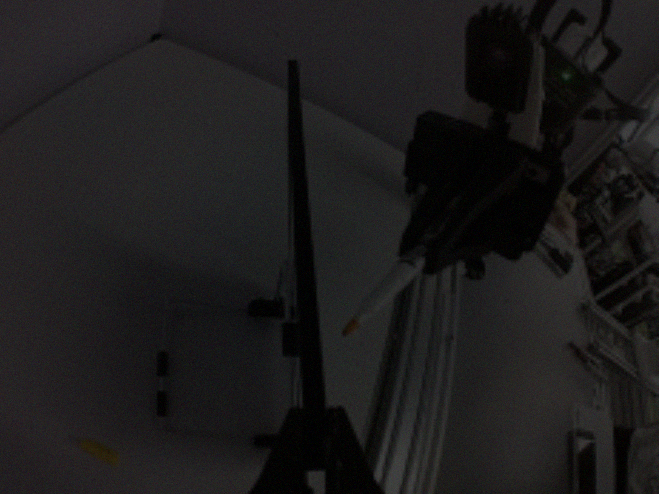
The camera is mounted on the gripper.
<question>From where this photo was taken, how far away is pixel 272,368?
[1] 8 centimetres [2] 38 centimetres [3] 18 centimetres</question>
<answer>[2]</answer>
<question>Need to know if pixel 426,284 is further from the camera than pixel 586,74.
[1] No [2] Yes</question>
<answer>[2]</answer>
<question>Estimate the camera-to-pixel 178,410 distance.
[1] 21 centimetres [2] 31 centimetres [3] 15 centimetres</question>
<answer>[2]</answer>
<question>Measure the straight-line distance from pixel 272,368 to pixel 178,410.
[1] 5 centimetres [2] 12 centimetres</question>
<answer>[2]</answer>
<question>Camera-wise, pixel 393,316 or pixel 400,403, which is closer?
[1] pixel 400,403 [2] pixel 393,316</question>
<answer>[1]</answer>
